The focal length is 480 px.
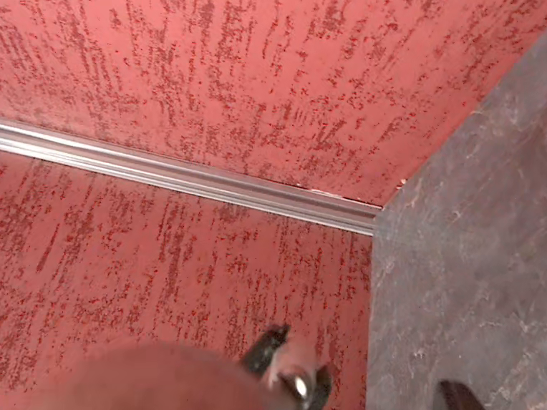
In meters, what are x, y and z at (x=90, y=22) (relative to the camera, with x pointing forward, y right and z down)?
(0.482, -0.183, -0.173)

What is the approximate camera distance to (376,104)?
0.532 m

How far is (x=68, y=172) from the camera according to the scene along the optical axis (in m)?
0.716

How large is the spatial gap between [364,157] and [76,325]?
41.9 cm

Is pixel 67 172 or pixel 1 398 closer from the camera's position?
pixel 1 398

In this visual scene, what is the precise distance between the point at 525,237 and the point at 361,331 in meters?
0.393

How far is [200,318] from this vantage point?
685 mm

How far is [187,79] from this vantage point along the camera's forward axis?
1.784 feet

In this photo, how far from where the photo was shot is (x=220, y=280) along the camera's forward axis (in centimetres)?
70.7

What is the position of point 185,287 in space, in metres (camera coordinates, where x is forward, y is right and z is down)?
(0.694, -0.119, 0.101)

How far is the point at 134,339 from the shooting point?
660mm

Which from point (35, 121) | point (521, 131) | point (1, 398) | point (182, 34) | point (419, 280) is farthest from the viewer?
point (35, 121)

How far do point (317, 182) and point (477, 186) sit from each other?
0.312 meters

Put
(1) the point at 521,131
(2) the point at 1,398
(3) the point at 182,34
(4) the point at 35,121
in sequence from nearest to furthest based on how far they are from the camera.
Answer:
(1) the point at 521,131
(3) the point at 182,34
(2) the point at 1,398
(4) the point at 35,121

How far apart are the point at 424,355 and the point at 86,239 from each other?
1.516ft

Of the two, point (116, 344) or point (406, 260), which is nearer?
point (406, 260)

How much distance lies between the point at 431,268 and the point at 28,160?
564mm

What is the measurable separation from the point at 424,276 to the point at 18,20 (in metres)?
0.491

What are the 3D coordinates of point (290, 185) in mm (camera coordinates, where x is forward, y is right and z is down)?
(740, 28, -31)

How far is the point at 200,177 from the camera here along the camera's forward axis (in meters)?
0.729

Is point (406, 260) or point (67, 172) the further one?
point (67, 172)

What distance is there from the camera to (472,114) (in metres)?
0.470

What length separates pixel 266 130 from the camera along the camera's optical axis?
2.015 ft
